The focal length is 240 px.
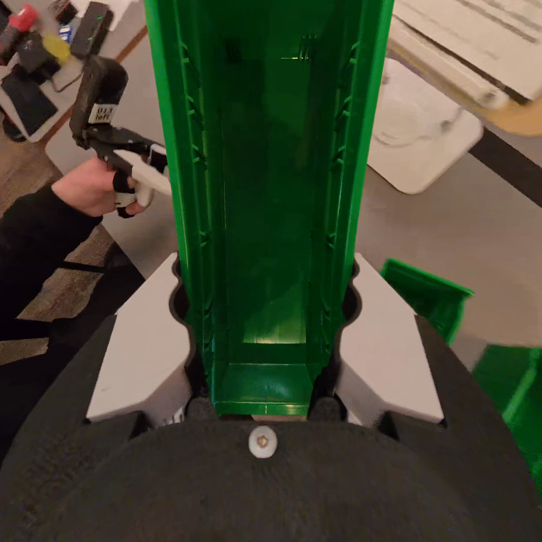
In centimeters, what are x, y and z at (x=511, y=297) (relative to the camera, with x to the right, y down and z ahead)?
(36.6, 3.9, 37.9)

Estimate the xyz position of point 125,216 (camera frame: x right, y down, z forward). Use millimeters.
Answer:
(-243, -91, 401)

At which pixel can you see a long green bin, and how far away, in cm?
(268, 172), 18.7 cm

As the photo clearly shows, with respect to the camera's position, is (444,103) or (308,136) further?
(444,103)

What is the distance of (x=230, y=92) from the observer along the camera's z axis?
0.176 m

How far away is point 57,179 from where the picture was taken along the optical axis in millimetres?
1394

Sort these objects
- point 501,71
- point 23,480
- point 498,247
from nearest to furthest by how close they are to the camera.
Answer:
point 23,480 < point 501,71 < point 498,247

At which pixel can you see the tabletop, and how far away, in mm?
(415, 244), 410 mm

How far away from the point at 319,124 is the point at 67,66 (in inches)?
30.11

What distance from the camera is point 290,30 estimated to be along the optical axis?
0.157m

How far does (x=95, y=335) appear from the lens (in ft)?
0.250

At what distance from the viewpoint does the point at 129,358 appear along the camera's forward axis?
0.228ft

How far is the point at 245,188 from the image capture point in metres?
0.189

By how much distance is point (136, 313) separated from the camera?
85 mm

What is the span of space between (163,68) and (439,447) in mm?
155

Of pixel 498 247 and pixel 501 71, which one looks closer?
pixel 501 71

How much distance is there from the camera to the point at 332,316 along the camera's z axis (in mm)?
146

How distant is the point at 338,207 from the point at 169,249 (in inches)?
16.70

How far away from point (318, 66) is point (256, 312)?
0.611 ft
